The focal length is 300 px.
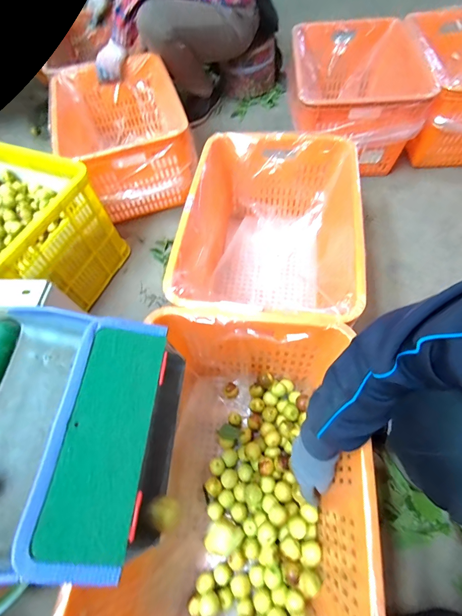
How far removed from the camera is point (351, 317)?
527 millimetres

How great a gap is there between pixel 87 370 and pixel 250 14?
1361mm

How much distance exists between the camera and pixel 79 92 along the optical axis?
41.71 inches

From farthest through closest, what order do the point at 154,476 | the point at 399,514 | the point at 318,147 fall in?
the point at 318,147, the point at 399,514, the point at 154,476

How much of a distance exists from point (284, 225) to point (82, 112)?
0.83 meters

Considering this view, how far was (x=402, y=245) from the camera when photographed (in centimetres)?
92.4

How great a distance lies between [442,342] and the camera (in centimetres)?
23.7

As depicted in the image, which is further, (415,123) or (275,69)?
(275,69)

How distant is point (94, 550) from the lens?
26.9 cm

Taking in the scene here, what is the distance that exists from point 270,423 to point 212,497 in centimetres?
18.6

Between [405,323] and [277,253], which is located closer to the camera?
[405,323]

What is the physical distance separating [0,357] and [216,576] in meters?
0.52

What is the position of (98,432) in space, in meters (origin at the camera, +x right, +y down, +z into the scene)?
(-0.136, 0.127, 0.310)

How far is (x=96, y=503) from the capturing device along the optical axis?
284mm

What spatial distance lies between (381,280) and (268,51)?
1055mm

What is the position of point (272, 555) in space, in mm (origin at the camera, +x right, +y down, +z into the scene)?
(71, 427, 521)

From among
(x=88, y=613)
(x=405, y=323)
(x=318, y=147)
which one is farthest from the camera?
(x=318, y=147)

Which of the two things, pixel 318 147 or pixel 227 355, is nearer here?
pixel 227 355

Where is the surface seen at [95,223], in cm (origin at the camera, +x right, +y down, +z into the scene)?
(-36.4, -22.7, 81.3)

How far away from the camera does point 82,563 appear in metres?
0.26

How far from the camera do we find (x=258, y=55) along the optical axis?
1216 millimetres

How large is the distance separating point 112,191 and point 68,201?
0.22 metres

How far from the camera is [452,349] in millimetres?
232
